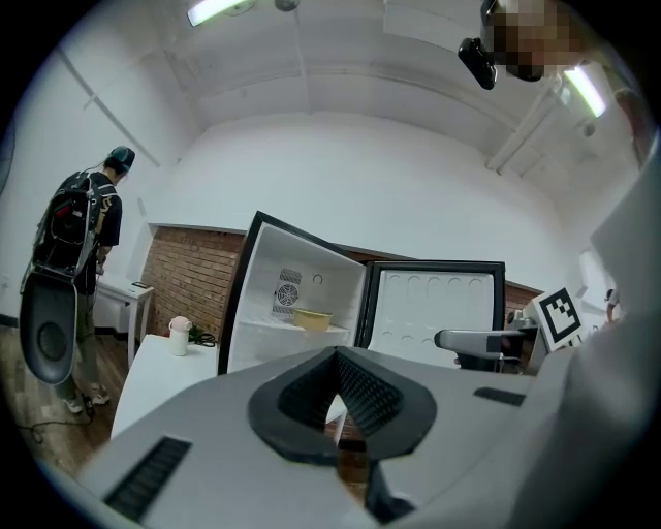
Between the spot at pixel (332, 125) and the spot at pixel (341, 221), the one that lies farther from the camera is the spot at pixel (332, 125).
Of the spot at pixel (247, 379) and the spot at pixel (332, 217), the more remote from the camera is the spot at pixel (332, 217).
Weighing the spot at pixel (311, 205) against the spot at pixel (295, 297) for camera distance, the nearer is the spot at pixel (295, 297).
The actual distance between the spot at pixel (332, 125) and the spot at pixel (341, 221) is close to one hundred sixteen centimetres.
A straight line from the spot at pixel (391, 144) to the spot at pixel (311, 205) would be one hundred centimetres long.
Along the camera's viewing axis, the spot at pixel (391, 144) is one hundred eighteen centimetres out.
